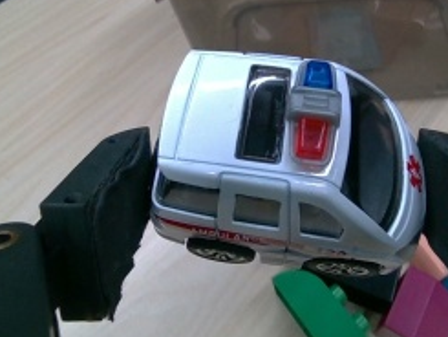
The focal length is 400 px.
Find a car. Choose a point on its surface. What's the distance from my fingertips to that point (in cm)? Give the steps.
Where the fingertips would meet: at (284, 162), depth ≈ 11.4 cm
Car: at (289, 178), depth ≈ 8.0 cm
Forward = object depth - fingertip depth = 8.0 - 11.4 = -3.4 cm
Right of the fingertips ≈ -0.2 cm
Down from the fingertips ≈ 0.1 cm
Straight-line distance = √(forward² + right² + down²) = √((-3.4)² + (-0.2)² + 0.1²) = 3.4 cm
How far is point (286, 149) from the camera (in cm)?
8.2
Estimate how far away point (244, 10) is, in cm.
20.3
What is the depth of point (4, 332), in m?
0.048
